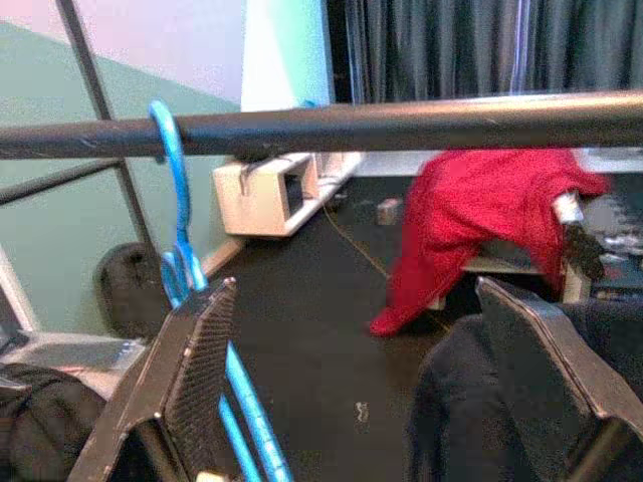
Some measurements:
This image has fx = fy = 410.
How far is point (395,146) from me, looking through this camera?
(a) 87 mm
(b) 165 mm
b
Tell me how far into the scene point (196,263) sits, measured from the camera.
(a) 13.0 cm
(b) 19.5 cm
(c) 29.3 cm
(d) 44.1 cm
b
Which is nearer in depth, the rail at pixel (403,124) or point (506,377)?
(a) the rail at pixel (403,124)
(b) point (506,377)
b
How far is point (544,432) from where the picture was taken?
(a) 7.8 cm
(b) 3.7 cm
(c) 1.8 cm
a
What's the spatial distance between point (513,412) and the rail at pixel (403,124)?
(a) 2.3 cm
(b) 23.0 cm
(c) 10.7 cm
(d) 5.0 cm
c
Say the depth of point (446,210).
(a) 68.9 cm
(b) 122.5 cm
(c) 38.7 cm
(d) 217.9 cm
b
